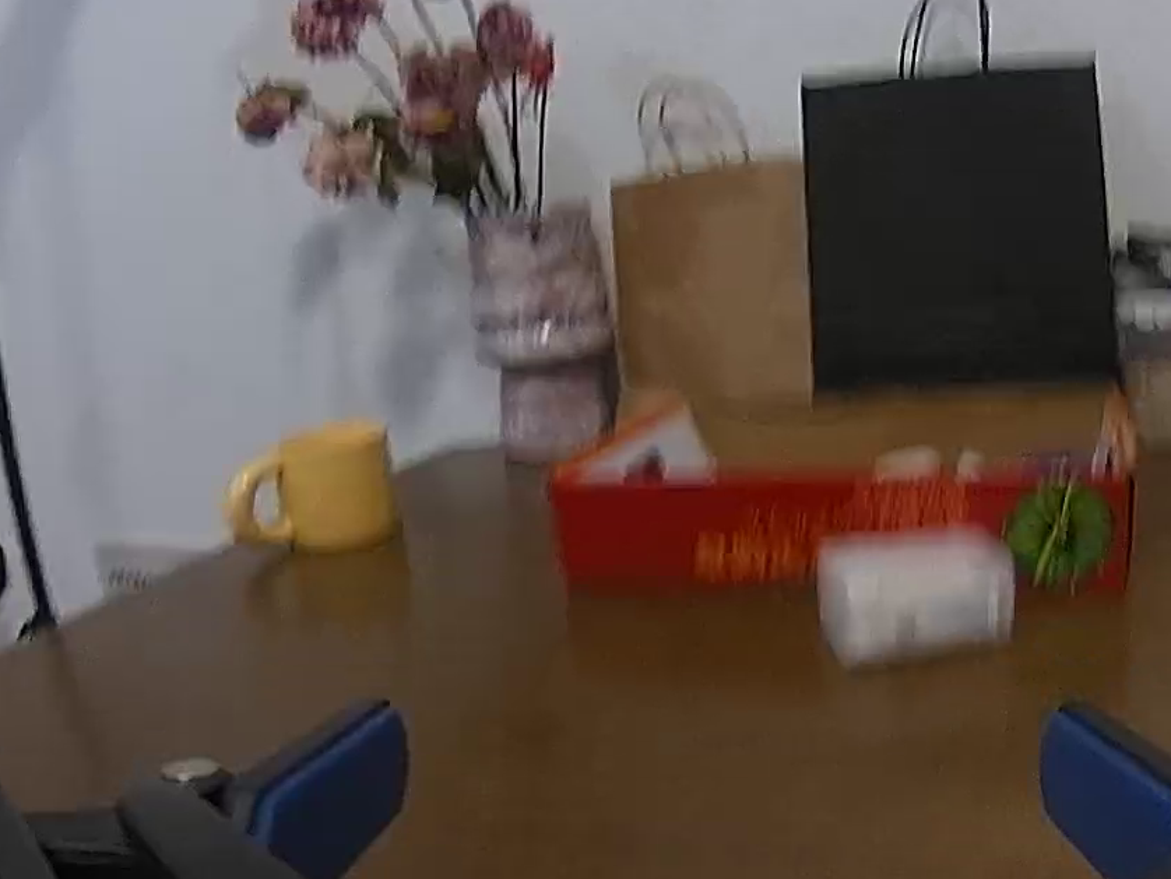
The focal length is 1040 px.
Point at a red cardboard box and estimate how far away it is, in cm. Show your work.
Pixel: (691, 495)
Edge pixels: (551, 491), (1132, 491)
Span in the image = 1132 - 551 = 581 px
Real span ≈ 32.1 cm
Distance = focal length · real span / span in the image = 1040 · 32.1 / 581 = 57.5 cm
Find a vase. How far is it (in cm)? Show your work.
Pixel: (542, 287)
Edge pixels: (479, 343), (611, 326)
Span in the image = √((611 - 479)² + (343 - 326)²) = 133 px
Real span ≈ 12.7 cm
Distance = focal length · real span / span in the image = 1040 · 12.7 / 133 = 99.3 cm
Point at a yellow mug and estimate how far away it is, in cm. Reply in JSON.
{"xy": [333, 475], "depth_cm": 73.7}
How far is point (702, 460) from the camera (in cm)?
79.2
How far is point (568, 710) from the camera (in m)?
0.46
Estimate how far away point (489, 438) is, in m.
1.14
